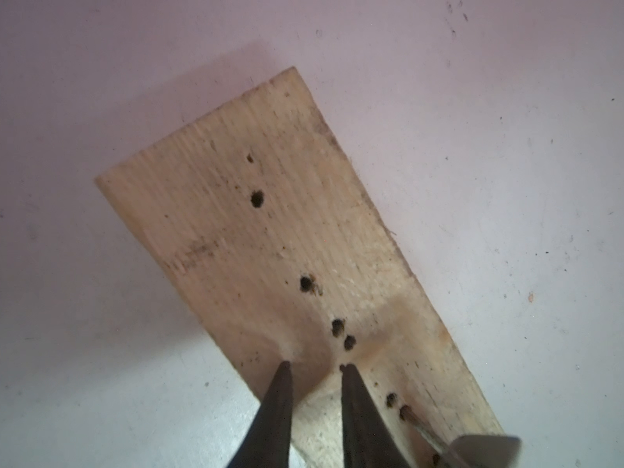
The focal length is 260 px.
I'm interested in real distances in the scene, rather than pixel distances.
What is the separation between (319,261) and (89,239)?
0.10m

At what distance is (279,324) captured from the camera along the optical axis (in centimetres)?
9.9

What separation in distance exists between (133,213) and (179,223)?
0.01 m

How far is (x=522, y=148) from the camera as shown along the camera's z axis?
19.0 centimetres

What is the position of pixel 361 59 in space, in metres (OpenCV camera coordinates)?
(0.029, -0.096, 0.152)

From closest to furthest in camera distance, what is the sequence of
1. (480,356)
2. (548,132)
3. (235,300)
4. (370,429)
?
(370,429), (235,300), (480,356), (548,132)

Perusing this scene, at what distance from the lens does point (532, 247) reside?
192 millimetres

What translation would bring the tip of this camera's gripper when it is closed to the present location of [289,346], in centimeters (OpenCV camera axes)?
(-1.0, -0.9, 0.4)

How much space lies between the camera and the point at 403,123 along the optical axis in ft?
0.52

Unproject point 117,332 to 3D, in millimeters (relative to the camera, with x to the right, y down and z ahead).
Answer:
(-86, 41, 117)

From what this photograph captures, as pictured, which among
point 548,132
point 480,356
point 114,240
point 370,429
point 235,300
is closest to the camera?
point 370,429

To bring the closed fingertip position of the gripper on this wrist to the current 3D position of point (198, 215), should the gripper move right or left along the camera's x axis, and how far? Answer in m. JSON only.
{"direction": "left", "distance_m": 0.041}

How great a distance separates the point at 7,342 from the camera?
0.11 m

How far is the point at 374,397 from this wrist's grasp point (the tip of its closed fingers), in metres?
0.03

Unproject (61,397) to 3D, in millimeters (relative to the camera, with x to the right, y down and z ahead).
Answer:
(-105, 64, 111)

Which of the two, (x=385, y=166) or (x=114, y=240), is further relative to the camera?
(x=385, y=166)

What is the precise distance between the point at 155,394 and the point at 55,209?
0.09 meters

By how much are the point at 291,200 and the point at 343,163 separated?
2.7cm

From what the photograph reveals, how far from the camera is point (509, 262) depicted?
18.5 cm

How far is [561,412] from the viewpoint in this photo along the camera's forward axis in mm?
201

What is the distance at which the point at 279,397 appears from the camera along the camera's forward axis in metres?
0.08

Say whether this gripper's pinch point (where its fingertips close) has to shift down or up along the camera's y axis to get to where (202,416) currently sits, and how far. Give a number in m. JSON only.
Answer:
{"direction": "down", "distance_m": 0.033}

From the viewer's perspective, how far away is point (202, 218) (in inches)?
3.65

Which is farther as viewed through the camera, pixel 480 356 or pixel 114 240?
pixel 480 356

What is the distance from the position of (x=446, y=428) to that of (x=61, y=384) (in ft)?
0.55

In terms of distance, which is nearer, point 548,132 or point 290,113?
point 290,113

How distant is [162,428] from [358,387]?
0.330 feet
